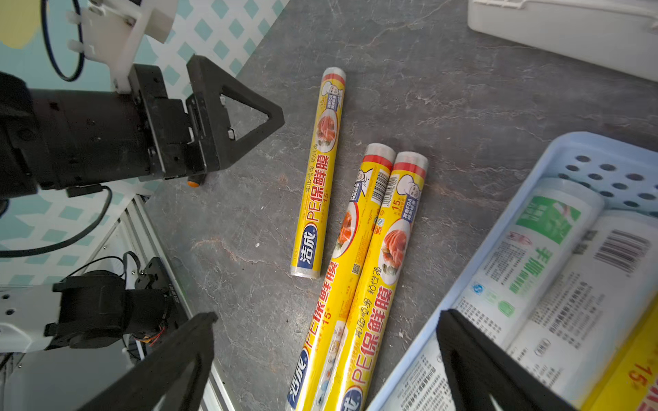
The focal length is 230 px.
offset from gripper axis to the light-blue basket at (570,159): 0.20 m to the right and 0.03 m up
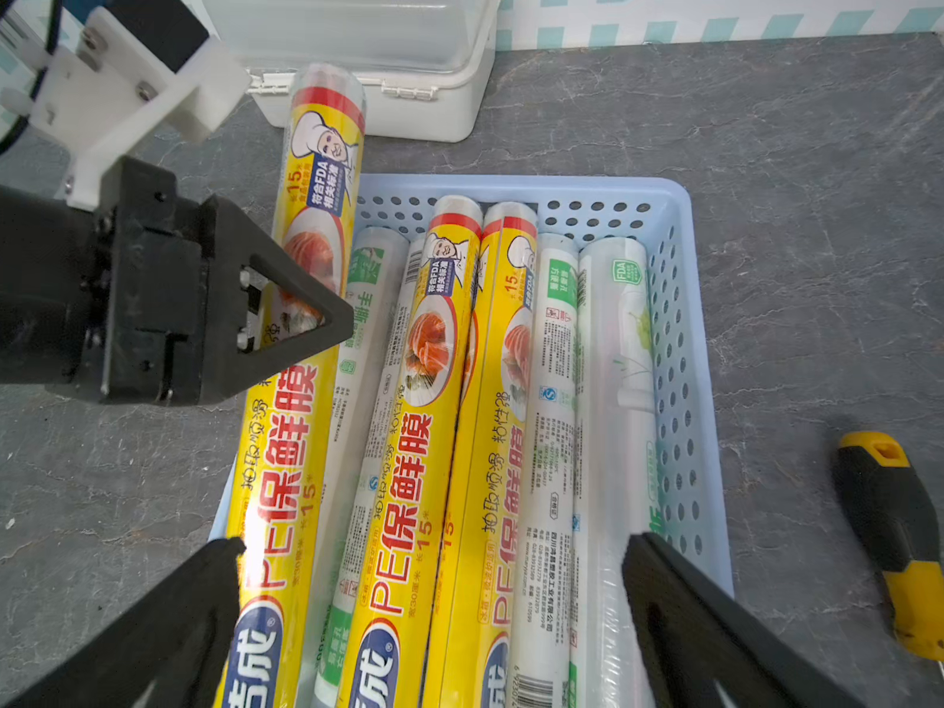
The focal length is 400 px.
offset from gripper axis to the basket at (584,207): 0.11 m to the right and 0.04 m up
